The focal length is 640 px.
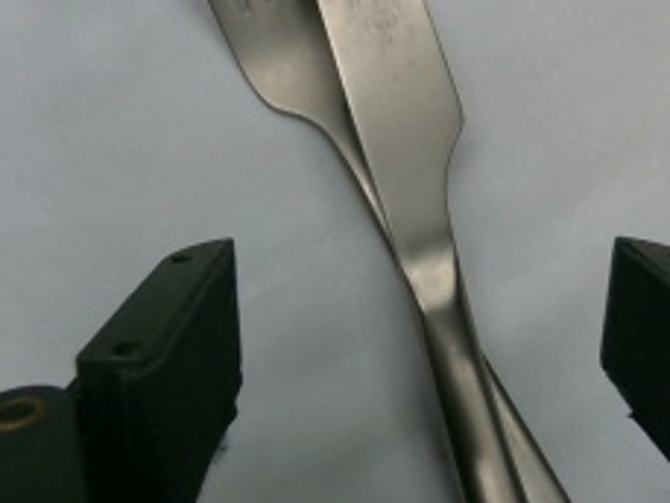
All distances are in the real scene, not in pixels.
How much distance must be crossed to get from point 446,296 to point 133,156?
7.0 cm

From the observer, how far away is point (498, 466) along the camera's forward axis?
4.93 inches

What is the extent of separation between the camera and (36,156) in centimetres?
13.0

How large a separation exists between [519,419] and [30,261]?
104 mm

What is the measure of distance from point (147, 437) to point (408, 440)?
0.076 meters

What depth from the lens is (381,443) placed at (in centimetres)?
13.1

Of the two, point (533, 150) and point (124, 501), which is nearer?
point (124, 501)

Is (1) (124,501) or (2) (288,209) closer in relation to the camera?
(1) (124,501)

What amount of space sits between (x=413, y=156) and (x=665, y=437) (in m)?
0.071

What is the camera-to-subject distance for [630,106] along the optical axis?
0.448 ft

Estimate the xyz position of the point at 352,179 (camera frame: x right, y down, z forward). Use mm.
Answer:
(4, -15, 133)

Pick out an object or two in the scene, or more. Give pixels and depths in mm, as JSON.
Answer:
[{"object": "steel knife", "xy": [399, 92], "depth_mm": 129}, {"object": "steel fork", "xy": [258, 19], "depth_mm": 133}]

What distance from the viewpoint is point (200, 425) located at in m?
0.080

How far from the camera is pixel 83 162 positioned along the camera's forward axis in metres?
0.130

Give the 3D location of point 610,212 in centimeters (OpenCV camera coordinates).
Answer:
(6.0, -0.9, 13.5)

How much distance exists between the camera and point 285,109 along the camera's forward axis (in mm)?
132

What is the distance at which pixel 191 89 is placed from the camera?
13.2 centimetres
